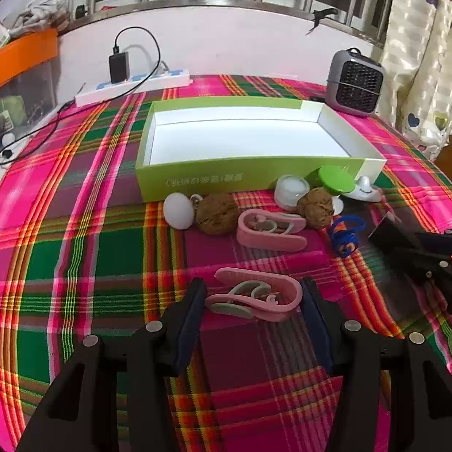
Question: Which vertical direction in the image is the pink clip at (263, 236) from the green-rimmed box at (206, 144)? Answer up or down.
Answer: down

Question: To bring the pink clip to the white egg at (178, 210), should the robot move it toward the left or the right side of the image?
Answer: left

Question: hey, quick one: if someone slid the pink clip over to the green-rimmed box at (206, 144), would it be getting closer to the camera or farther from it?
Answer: farther

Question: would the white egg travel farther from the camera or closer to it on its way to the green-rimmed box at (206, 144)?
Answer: farther

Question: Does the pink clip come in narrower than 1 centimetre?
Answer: no

